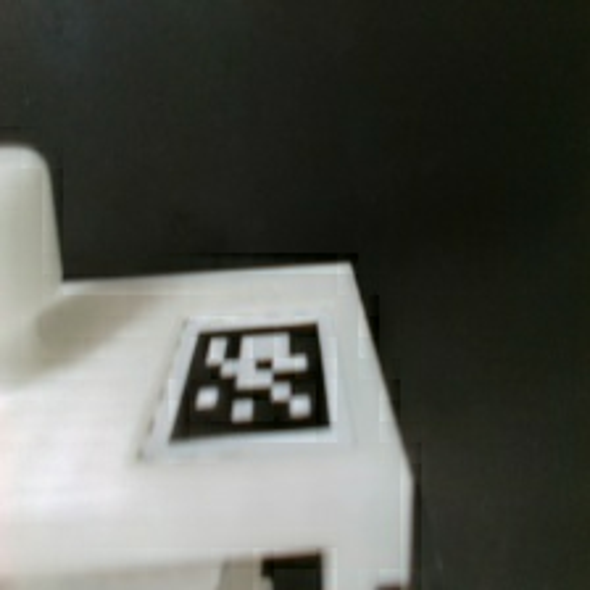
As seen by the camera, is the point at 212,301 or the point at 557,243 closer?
the point at 212,301

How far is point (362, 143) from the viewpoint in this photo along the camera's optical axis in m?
0.093

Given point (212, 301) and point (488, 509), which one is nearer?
point (212, 301)

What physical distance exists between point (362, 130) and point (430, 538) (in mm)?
62

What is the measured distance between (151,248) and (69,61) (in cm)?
2.6

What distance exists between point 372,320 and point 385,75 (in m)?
0.031

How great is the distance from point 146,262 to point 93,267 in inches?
0.44

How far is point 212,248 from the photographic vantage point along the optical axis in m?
0.094

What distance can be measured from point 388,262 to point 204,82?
47 mm

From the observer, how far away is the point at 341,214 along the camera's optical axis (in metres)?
0.095

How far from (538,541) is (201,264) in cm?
9.6

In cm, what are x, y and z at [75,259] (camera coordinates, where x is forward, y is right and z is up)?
(9.1, -4.9, 0.4)

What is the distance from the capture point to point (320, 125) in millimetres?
92

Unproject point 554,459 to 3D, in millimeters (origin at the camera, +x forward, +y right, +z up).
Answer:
(108, 66, -25)

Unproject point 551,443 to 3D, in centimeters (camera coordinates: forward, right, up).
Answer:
(10.7, 6.5, -2.2)

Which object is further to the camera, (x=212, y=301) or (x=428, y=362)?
(x=428, y=362)

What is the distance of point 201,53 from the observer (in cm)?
8.8

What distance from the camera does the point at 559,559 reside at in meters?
0.112

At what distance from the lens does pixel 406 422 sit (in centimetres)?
10.3

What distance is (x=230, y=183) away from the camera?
3.62 inches

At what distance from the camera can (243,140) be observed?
91 mm
